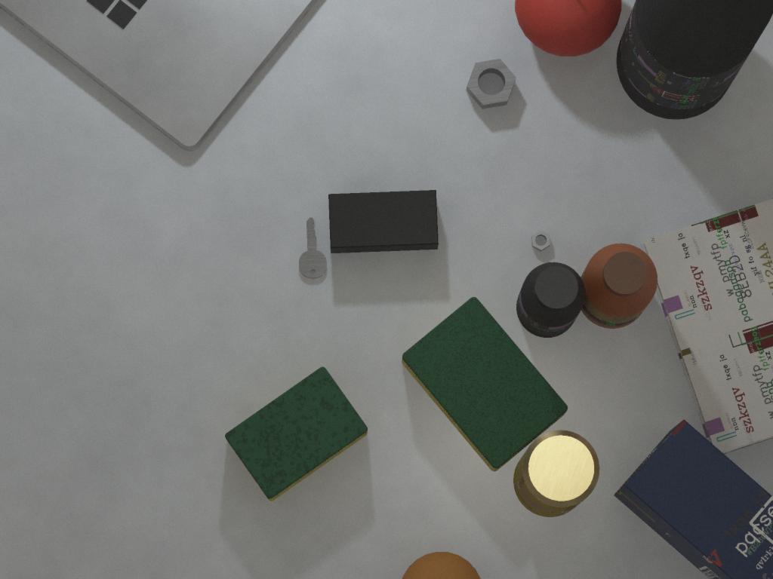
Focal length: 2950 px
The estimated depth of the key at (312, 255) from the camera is 2.16 meters.
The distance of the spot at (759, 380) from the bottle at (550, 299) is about 0.19 meters.
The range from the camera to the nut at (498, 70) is 2.17 meters.
